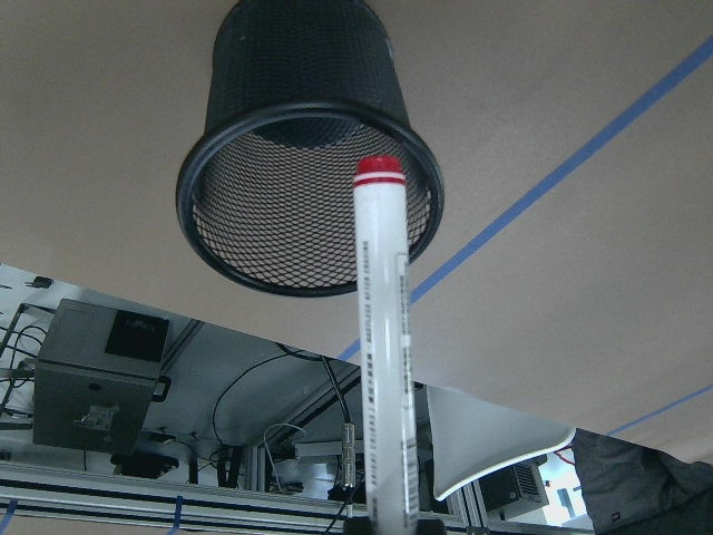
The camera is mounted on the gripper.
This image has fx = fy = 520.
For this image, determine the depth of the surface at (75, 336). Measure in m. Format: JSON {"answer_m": 1.410}
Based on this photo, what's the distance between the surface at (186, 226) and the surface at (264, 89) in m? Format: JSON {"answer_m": 0.053}
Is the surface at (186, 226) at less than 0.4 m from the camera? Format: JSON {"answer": true}
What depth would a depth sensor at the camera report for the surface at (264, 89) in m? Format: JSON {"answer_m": 0.163}
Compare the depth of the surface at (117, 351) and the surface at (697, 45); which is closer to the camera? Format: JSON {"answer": "surface at (697, 45)"}
